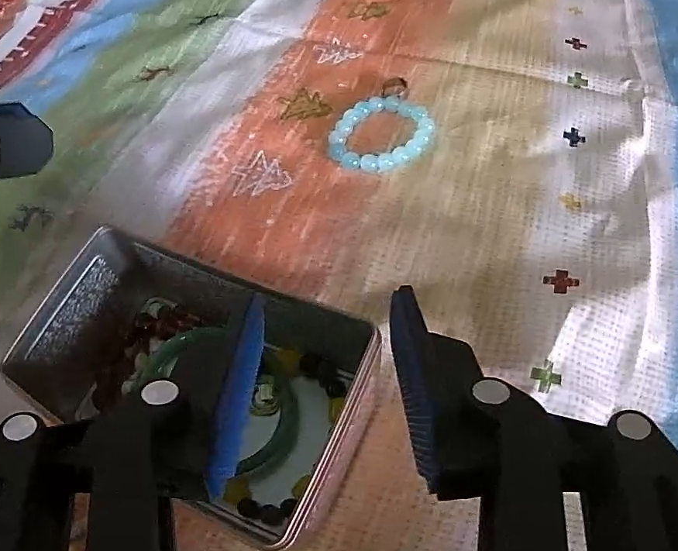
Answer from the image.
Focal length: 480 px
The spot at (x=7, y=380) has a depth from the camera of 16 cm.
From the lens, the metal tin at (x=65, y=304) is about 20 cm away.
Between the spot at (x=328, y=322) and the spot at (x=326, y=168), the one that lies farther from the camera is the spot at (x=326, y=168).
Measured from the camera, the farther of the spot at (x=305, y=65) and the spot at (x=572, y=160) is the spot at (x=305, y=65).
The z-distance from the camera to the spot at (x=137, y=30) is 39 cm.
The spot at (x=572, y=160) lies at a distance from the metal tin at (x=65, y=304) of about 30 cm.
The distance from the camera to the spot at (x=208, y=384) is 9 cm.
